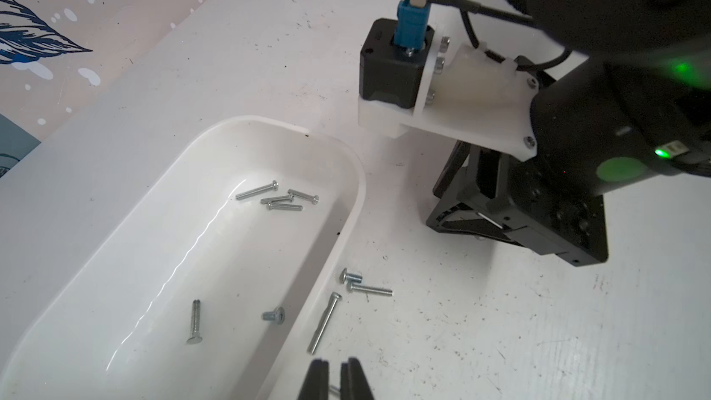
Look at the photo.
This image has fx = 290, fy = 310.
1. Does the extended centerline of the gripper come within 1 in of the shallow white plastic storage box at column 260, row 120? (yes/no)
No
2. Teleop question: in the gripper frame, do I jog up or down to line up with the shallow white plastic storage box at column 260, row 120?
Up
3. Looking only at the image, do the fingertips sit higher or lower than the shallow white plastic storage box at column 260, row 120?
Lower
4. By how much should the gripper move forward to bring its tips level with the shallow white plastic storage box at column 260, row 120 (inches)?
Approximately 7.5 in
